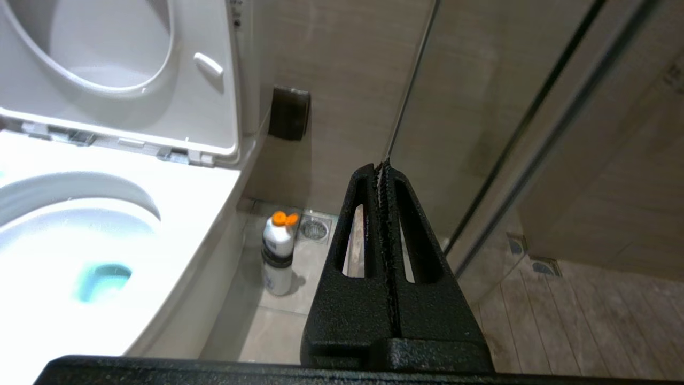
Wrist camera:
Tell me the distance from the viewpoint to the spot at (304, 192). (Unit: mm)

1054 mm.

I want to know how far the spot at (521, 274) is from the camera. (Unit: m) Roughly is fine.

1.08 m.

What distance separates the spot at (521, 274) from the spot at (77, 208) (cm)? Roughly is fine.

116 cm.

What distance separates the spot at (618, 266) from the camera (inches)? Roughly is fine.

45 in.

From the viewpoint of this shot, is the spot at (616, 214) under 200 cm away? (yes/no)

Yes.

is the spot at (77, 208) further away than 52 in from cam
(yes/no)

No.

